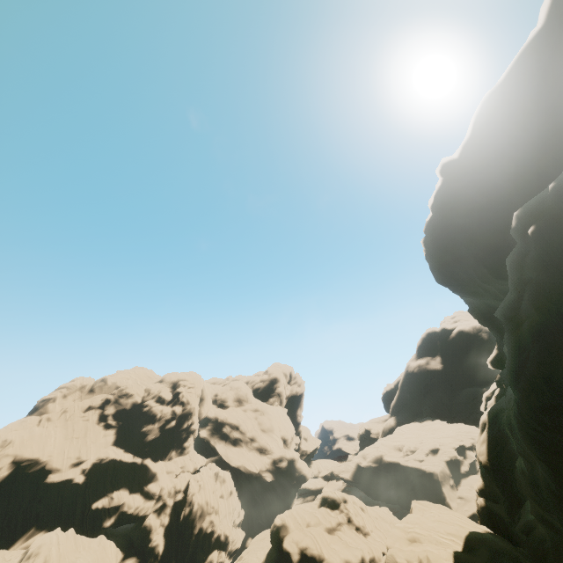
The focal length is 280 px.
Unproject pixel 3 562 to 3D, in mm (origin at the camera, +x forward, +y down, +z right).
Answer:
(36750, 36693, -36348)

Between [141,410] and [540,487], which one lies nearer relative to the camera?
[540,487]

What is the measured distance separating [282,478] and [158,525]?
31.6 m

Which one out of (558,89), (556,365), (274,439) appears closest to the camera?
(556,365)

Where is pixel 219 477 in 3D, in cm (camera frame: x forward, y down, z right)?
(6000, 4172, -1322)

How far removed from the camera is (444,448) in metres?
61.2

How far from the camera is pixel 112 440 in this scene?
55.2 m

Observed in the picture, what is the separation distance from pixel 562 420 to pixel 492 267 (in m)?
26.1

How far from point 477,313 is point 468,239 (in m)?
15.9

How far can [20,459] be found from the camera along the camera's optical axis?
44875mm

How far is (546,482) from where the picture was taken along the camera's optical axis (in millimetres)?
10547

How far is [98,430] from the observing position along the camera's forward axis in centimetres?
5581

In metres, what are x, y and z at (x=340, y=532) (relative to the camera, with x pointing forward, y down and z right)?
(34.78, 31.03, 7.34)

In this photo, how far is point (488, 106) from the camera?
90.4 ft

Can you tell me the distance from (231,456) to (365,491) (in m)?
34.3

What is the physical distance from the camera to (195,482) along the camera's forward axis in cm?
5225

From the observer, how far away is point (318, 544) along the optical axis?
32500 mm

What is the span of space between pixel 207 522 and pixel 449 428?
5874cm

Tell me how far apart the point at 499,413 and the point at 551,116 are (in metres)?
28.0

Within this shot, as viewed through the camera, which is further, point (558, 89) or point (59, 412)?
point (59, 412)

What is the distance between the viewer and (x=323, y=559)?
31.7 metres

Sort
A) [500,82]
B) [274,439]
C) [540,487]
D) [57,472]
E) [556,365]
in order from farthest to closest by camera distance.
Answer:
[274,439]
[57,472]
[500,82]
[540,487]
[556,365]

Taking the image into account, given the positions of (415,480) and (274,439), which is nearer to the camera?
(415,480)
